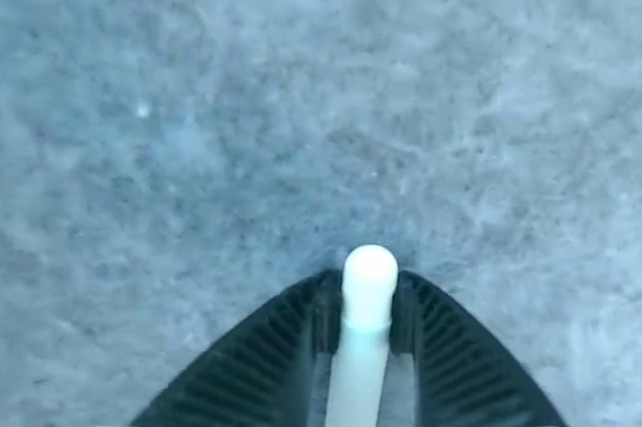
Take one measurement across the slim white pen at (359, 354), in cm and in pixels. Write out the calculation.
Actual span ≈ 1.1 cm
Endpoints: (336, 352), (386, 358)
Span in the image = √((386 - 336)² + (358 - 352)²) = 50 px
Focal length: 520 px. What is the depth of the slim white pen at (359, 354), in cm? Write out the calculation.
Distance from the camera = focal length × actual span / span in the image = 520 × 1.1 / 50 = 11.4 cm
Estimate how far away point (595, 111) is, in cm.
10.1
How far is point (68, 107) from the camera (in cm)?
10.1
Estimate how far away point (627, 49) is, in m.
0.096
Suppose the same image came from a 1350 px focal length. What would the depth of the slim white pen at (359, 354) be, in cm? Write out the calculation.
Distance from the camera = focal length × actual span / span in the image = 1350 × 1.1 / 50 = 29.7 cm
